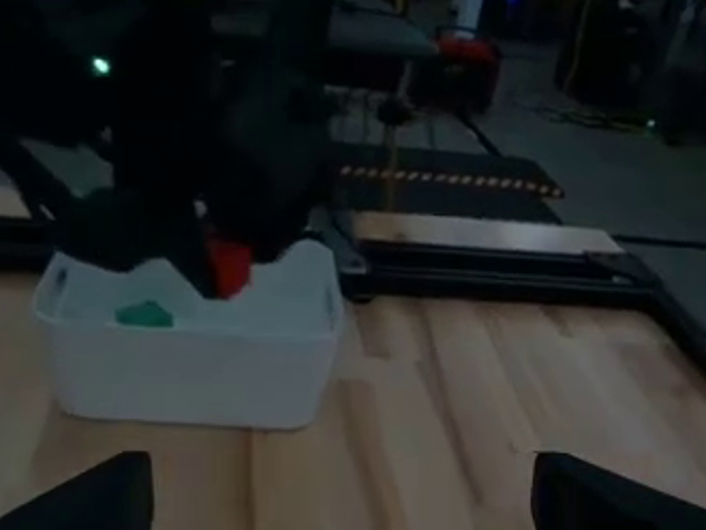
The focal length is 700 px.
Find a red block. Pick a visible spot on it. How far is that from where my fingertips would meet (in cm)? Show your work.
Where the fingertips would meet: pixel (350, 480), depth ≈ 10.9 cm
Red block: pixel (229, 268), depth ≈ 45.3 cm
Ahead = object depth - fingertip depth = 45.3 - 10.9 = 34.4 cm
Right of the fingertips ≈ -4.5 cm
Down from the fingertips ≈ -7.9 cm
Distance = √(ahead² + right² + down²) = √(34.4² + (-4.5)² + (-7.9)²) = 35.6 cm
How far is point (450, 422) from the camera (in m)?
0.50
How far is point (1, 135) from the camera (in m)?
0.53
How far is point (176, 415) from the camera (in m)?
0.46
